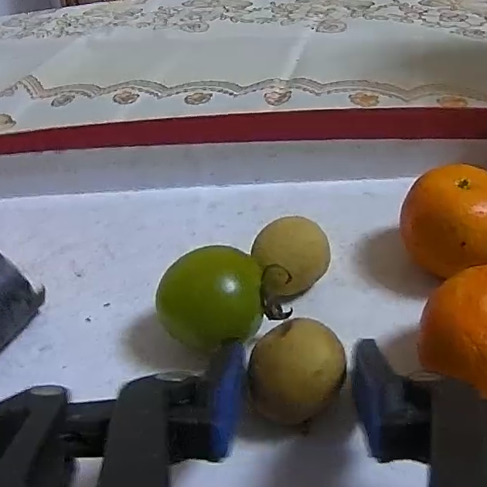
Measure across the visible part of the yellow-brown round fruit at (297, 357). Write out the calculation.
Actual span ≈ 2.9 cm
Edge pixels: (297, 318), (297, 424)
Apparent span = 424 − 318 = 106 px
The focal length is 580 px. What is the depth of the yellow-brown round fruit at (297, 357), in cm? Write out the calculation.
Distance = focal length × actual span / apparent span = 580 × 2.9 / 106 = 15.9 cm
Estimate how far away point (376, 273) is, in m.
0.21
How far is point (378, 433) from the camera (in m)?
0.10
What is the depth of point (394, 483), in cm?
14.1
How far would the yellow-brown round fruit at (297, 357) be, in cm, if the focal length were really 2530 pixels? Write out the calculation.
Distance = focal length × actual span / apparent span = 2530 × 2.9 / 106 = 69.2 cm
